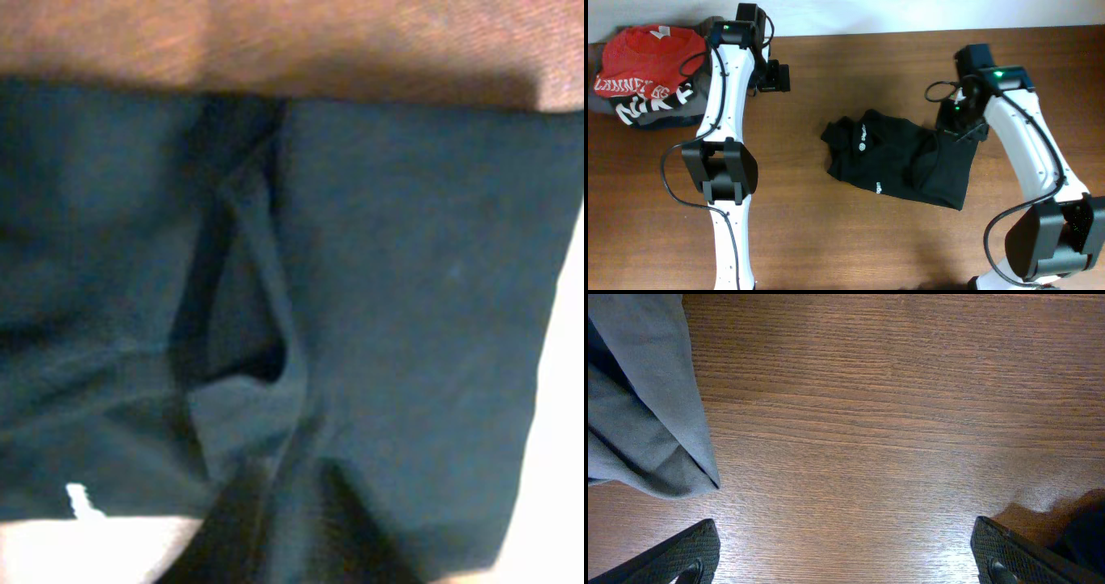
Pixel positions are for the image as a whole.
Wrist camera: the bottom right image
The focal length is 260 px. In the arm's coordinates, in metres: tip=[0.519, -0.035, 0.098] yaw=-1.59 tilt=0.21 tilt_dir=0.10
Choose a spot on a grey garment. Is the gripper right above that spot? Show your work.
Grey garment: pixel (636, 415)
Going straight down, the gripper lands at: (849, 451)
Error right in the picture ≈ -0.103 m
Error up in the picture ≈ 0.035 m
Picture right, in the arm's axes = (cos(yaw), sin(yaw)) = (cos(-1.59), sin(-1.59)) = (-0.019, -1.000)
Picture up, in the arm's axes = (-sin(yaw), cos(yaw)) = (1.000, -0.019)
Move = error right × picture right + error up × picture up = -0.103 × (-0.019, -1.000) + 0.035 × (1.000, -0.019) = (0.037, 0.102) m
Goal = tip + move = (0.519, -0.035) + (0.037, 0.102) = (0.556, 0.067) m
Length of the move = √(0.037² + 0.102²) = 0.109 m
Lined up (within 0.02 m)? 0.109 ≥ 0.02, so no
